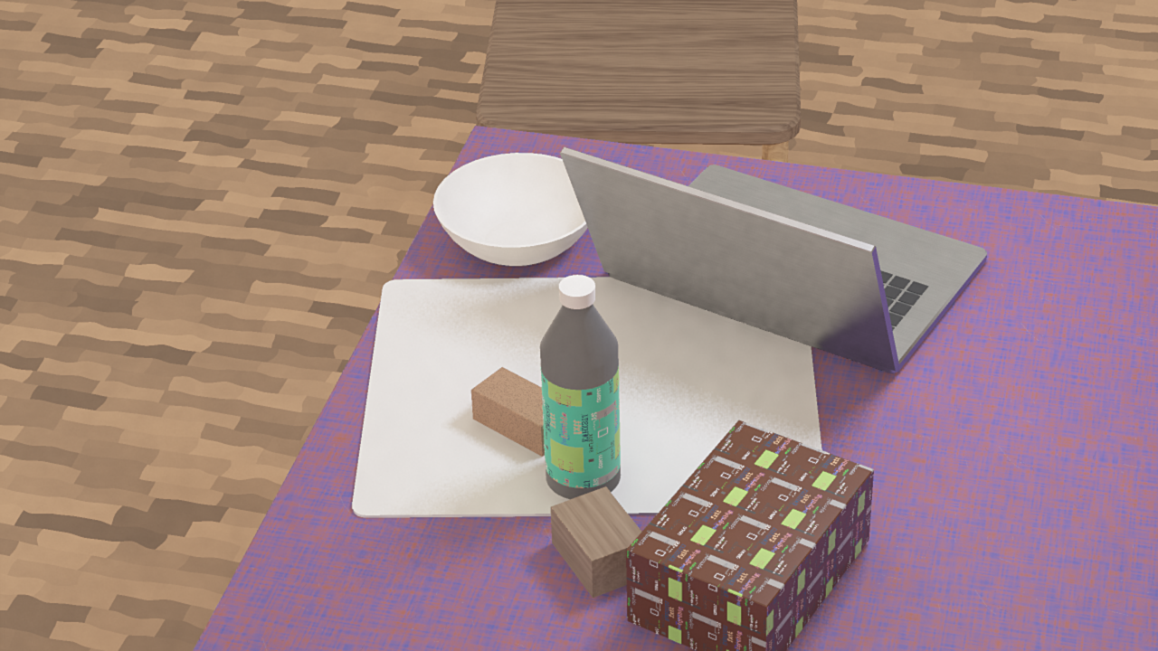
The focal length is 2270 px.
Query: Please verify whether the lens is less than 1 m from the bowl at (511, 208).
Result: No
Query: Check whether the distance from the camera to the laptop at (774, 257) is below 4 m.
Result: Yes
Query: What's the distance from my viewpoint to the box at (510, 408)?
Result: About 2.03 m
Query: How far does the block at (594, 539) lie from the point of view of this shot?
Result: About 1.89 m
